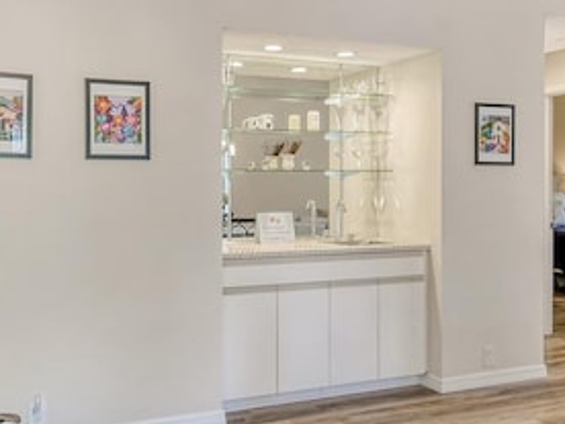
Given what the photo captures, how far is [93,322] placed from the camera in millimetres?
3377

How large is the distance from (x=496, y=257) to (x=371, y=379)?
1.17m

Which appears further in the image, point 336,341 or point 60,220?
point 336,341

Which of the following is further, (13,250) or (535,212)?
(535,212)

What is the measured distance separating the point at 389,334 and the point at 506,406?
2.59 feet

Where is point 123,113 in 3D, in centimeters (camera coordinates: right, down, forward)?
(-84, -52, 342)

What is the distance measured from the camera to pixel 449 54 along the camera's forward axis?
4.30 m

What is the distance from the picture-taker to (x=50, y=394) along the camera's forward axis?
3276 millimetres

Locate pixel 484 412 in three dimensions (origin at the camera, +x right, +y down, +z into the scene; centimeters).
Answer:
(117, 117, 394)

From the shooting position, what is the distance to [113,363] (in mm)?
3430

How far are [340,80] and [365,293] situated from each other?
1.54 metres

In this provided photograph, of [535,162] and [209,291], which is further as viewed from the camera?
[535,162]

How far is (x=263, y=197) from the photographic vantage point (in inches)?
175

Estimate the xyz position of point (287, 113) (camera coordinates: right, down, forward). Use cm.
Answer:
(3, -67, 452)

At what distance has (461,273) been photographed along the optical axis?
437 centimetres

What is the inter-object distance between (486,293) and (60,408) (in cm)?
276

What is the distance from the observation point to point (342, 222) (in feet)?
15.8

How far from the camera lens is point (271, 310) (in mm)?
3923

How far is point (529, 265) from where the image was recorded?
15.1ft

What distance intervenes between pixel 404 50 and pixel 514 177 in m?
1.14

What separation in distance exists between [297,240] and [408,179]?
0.86m
